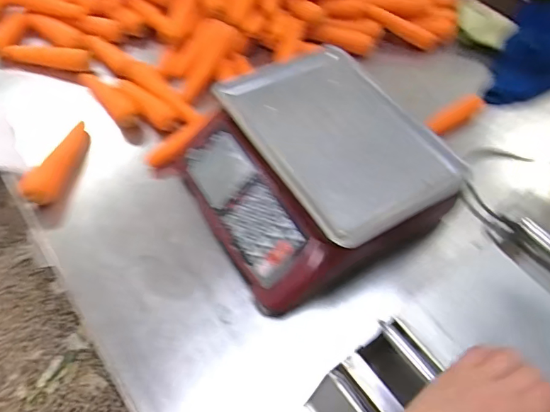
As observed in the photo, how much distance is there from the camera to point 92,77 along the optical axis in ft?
2.82

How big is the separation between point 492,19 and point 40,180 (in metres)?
0.93

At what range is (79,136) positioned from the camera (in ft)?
2.49

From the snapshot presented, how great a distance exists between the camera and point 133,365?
0.57 meters

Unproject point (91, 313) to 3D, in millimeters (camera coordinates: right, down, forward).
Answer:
(-244, 144, 602)

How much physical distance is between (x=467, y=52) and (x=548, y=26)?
0.634ft

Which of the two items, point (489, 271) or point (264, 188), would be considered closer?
point (489, 271)

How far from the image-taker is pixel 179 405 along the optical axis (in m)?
0.55

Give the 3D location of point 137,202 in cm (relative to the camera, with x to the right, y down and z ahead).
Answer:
(-22.0, -0.5, 72.6)

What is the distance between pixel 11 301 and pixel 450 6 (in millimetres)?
1523

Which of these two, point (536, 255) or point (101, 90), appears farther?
point (101, 90)

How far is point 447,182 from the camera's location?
59.6 cm

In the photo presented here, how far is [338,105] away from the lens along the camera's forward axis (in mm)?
723

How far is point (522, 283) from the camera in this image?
51.8cm

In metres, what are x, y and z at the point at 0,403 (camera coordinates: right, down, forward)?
(-0.781, 0.563, 1.288)

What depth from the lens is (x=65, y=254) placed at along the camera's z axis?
663 millimetres

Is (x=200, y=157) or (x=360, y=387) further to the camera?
(x=200, y=157)

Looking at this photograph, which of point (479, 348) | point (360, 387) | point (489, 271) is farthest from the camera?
point (489, 271)

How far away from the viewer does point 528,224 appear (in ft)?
2.09

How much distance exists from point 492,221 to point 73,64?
0.81 metres

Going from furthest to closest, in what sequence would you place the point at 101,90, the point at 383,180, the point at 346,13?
the point at 346,13 > the point at 101,90 > the point at 383,180

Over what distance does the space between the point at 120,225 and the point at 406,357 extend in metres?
0.46

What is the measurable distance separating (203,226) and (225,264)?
0.07 meters
